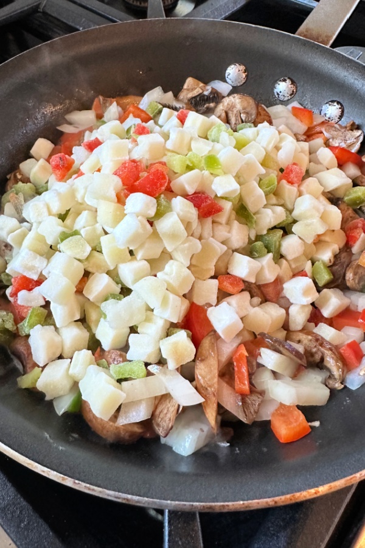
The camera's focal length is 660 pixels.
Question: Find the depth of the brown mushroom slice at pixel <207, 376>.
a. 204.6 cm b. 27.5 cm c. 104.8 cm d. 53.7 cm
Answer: b

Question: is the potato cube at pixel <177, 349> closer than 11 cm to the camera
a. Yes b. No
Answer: b

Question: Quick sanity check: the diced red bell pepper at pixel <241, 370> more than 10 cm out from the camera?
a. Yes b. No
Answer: a

